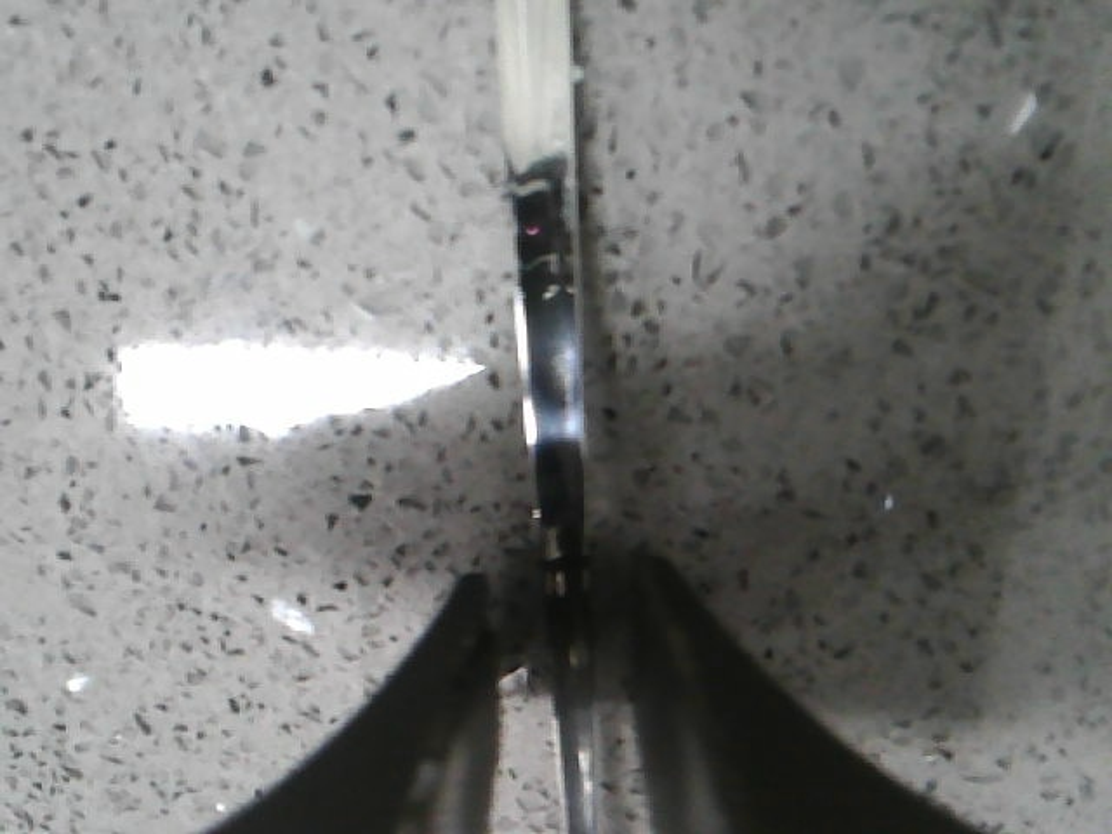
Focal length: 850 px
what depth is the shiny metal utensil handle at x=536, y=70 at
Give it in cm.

Roughly 10.4 cm.

